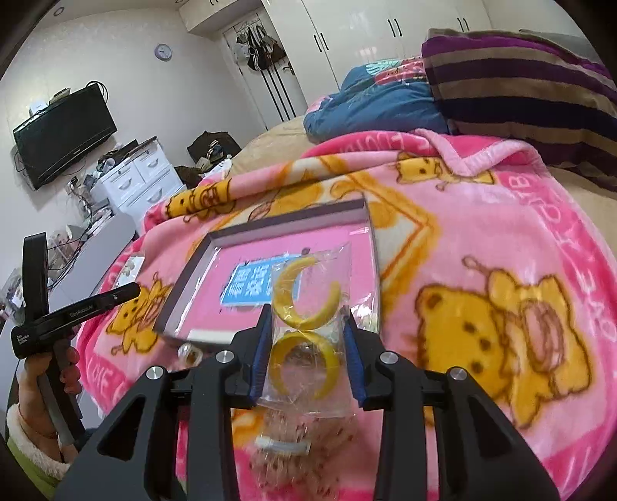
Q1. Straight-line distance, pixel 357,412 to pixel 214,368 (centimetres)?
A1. 16.0 cm

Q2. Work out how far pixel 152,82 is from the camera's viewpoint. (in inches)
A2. 55.7 in

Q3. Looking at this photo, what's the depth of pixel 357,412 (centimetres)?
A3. 16.7 cm

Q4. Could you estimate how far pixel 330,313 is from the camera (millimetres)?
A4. 106 mm

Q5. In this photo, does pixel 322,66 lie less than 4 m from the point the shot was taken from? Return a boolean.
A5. true

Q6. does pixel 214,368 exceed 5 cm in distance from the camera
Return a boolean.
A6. true

